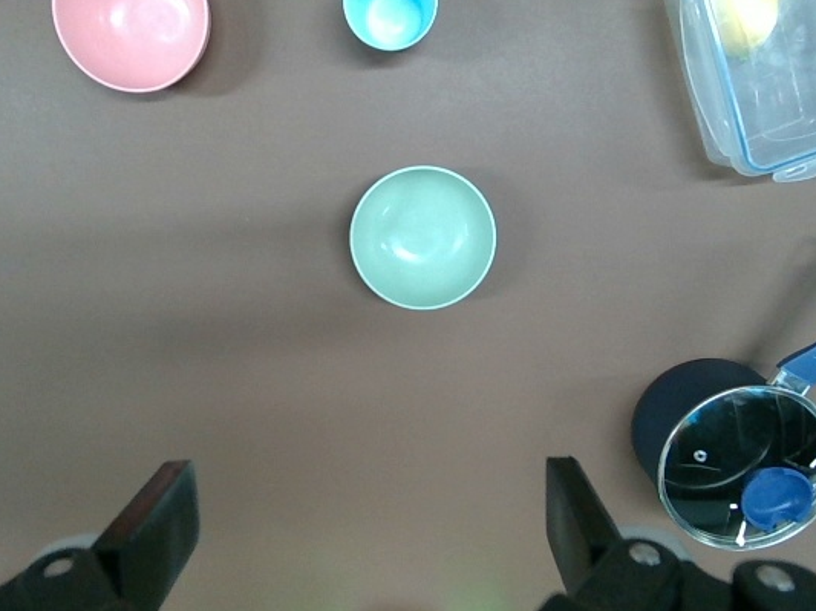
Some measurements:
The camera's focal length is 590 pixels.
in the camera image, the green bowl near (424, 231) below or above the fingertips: above
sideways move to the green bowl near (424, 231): right 0.027 meters
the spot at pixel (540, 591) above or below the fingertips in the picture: below
